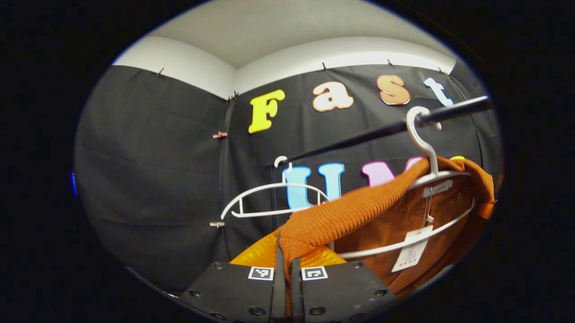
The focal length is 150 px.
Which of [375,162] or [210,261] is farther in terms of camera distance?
[210,261]

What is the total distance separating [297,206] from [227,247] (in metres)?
0.75

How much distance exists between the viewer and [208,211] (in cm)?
84.7

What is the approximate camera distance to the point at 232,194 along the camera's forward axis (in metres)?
0.91

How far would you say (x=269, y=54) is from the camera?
1.31 metres

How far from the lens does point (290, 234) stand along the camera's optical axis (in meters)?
0.11

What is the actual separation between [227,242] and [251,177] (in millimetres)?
631

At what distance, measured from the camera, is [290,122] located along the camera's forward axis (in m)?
0.77

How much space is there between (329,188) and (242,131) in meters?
0.70

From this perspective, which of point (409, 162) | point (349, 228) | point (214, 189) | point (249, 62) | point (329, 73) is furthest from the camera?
point (249, 62)

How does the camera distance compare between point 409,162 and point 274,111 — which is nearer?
point 409,162

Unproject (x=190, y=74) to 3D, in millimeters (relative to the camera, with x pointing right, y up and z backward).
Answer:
(-934, 971, -882)

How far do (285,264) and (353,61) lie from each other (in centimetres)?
110.8

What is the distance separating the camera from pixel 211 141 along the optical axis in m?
0.95

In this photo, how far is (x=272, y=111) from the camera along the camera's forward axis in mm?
838

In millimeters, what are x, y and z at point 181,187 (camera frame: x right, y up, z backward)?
(-661, -174, -713)

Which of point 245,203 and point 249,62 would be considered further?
point 249,62

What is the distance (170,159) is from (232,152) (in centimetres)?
44.0

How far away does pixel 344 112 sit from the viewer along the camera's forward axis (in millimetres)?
645

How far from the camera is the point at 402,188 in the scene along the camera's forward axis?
0.11 meters

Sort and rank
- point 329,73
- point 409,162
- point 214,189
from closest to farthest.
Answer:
point 409,162
point 329,73
point 214,189

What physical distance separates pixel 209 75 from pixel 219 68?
9.12 inches

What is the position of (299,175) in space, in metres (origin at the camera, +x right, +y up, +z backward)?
(0.060, -0.069, -0.708)
